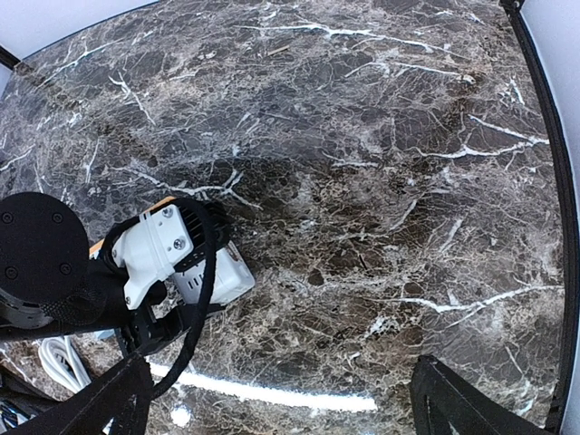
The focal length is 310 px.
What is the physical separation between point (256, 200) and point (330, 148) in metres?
0.10

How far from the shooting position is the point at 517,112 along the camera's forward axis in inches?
11.53

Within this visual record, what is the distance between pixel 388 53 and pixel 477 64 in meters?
0.12

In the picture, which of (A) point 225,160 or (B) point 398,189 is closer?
(B) point 398,189

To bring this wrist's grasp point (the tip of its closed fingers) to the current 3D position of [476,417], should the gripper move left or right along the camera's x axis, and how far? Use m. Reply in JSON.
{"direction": "right", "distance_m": 0.047}

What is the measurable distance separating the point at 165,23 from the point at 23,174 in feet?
1.25

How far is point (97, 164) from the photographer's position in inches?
15.55

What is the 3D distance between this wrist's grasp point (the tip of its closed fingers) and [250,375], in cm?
23.5

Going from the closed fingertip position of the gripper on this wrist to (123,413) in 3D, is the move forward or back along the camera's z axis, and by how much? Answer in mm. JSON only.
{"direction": "back", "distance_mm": 17}

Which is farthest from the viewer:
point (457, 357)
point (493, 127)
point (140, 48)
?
point (140, 48)

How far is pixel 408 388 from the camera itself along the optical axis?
26.3 cm

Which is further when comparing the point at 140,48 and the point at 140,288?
the point at 140,48

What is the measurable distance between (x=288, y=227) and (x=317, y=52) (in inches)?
9.01

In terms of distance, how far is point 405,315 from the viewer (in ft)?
0.92

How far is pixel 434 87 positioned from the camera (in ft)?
1.05

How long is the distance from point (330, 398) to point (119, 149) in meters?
0.41

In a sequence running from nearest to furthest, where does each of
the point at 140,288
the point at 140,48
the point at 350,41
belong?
the point at 140,288 → the point at 350,41 → the point at 140,48

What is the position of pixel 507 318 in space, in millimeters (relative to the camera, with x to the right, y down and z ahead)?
(237, 105, 255)

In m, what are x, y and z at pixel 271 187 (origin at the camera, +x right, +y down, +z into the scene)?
(-0.011, -0.033, 0.334)

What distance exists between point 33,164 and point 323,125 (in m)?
0.51

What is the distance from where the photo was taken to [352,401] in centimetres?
27.2

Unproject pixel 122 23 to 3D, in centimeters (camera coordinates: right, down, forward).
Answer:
(-30.6, -37.5, 46.3)

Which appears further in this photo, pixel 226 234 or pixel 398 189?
pixel 398 189

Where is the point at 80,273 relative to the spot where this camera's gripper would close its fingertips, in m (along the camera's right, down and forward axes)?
(-0.094, -0.026, 0.029)

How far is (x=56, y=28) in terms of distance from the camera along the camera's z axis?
0.51 meters

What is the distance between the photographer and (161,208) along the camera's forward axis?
0.20 meters

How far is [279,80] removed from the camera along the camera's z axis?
360 mm
